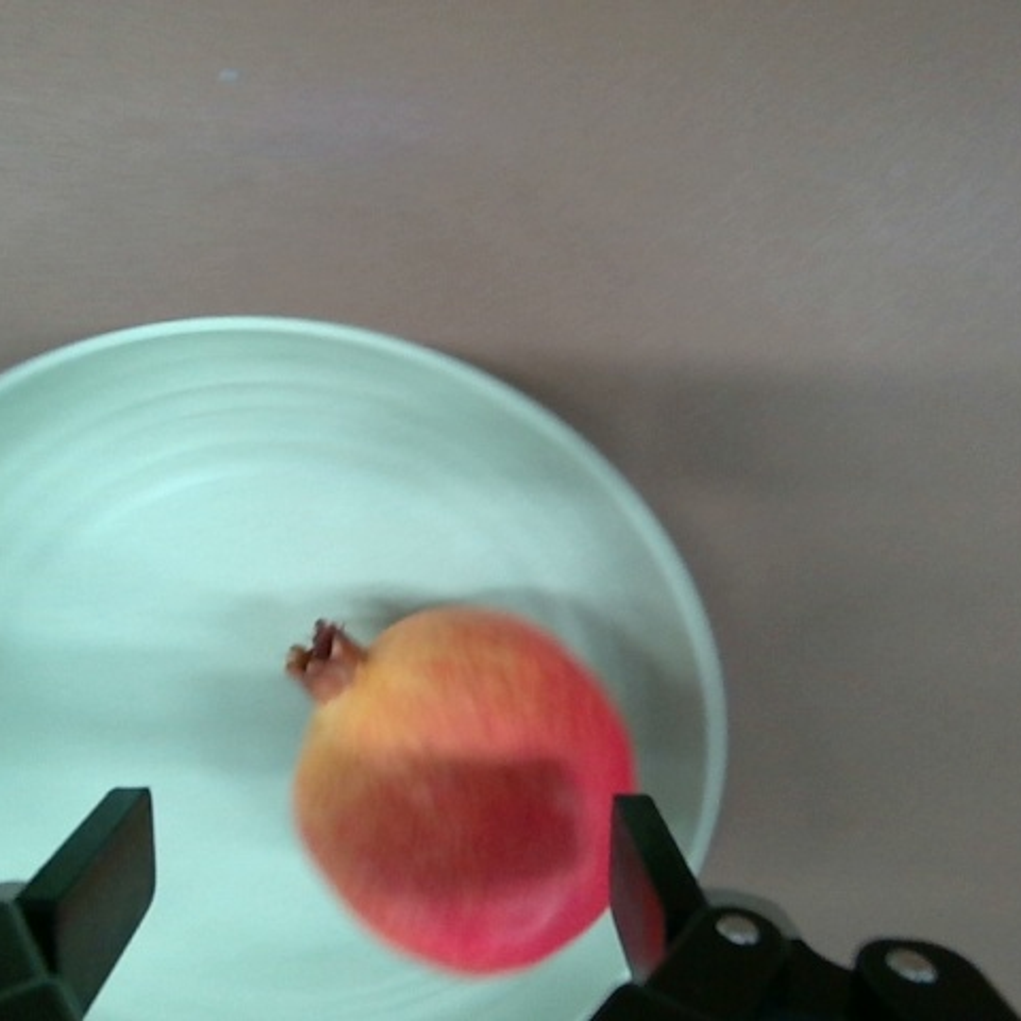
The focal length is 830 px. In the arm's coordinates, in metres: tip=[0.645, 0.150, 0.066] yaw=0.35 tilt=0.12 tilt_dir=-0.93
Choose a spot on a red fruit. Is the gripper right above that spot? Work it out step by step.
Red fruit: at (460, 817)
Where the gripper would land: (389, 798)
Gap right in the picture ≈ 0.014 m
Gap up in the picture ≈ -0.003 m
Picture right, in the arm's axes = (cos(yaw), sin(yaw)) = (cos(0.35), sin(0.35)) = (0.939, 0.343)
Picture up, in the arm's axes = (-sin(yaw), cos(yaw)) = (-0.343, 0.939)
Move = gap right × picture right + gap up × picture up = 0.014 × (0.939, 0.343) + (-0.003) × (-0.343, 0.939) = (0.014, 0.002) m
New position = tip + move = (0.645, 0.150) + (0.014, 0.002) = (0.659, 0.152) m
Length of the move = √(0.014² + 0.002²) = 0.014 m
Lined up (within 0.02 m)? 0.014 < 0.02, so yes
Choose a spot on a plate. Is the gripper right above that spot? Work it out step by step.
Plate: at (32, 554)
Where the gripper would land: (389, 798)
Gap right in the picture ≈ -0.089 m
Gap up in the picture ≈ 0.040 m
Picture right, in the arm's axes = (cos(yaw), sin(yaw)) = (cos(0.35), sin(0.35)) = (0.939, 0.343)
Picture up, in the arm's axes = (-sin(yaw), cos(yaw)) = (-0.343, 0.939)
Move = gap right × picture right + gap up × picture up = -0.089 × (0.939, 0.343) + 0.040 × (-0.343, 0.939) = (-0.097, 0.007) m
New position = tip + move = (0.645, 0.150) + (-0.097, 0.007) = (0.548, 0.157) m
Length of the move = √((-0.097)² + 0.007²) = 0.097 m
Lined up (within 0.02 m)? 0.097 ≥ 0.02, so no
